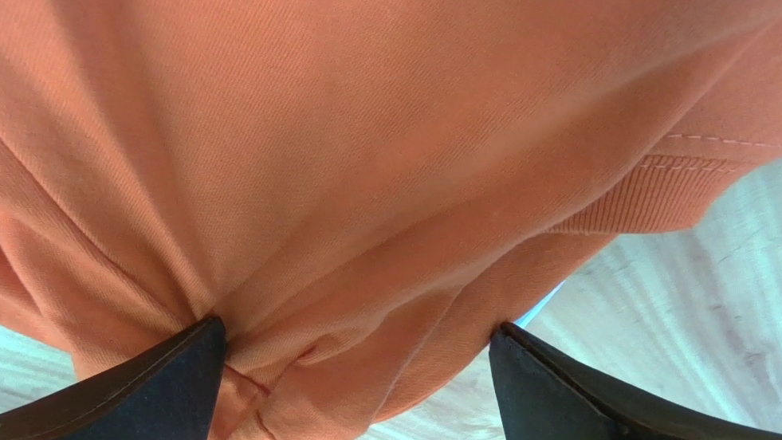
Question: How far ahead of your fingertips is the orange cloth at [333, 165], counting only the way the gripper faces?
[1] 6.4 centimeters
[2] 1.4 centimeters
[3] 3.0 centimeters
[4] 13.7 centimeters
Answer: 2

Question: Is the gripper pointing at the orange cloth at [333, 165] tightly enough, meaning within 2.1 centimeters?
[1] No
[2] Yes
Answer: 1

